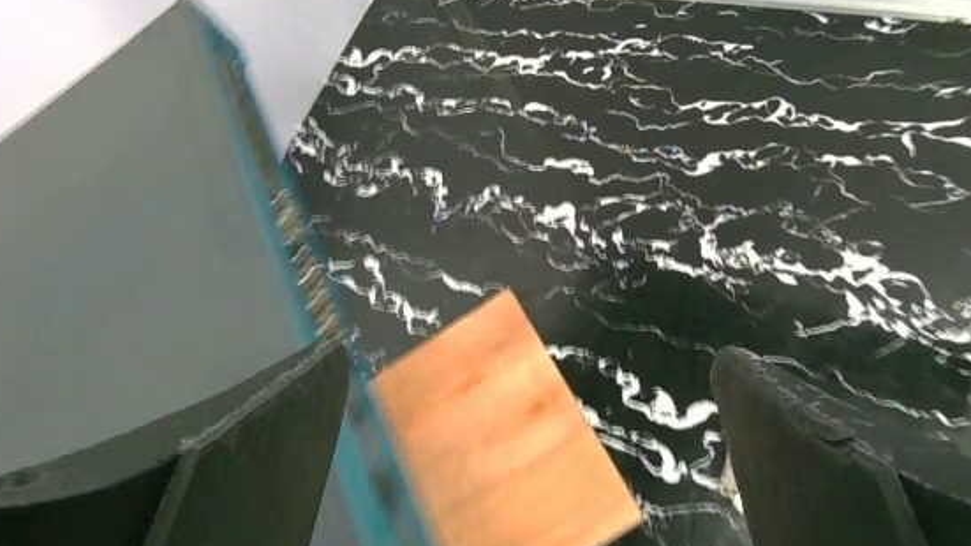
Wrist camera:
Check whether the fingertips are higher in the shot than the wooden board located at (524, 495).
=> yes
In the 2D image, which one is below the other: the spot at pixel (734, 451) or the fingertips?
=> the spot at pixel (734, 451)
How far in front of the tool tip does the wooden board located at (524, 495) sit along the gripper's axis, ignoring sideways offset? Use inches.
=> about 5.2in
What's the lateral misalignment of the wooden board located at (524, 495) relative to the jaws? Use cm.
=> left 1.1cm
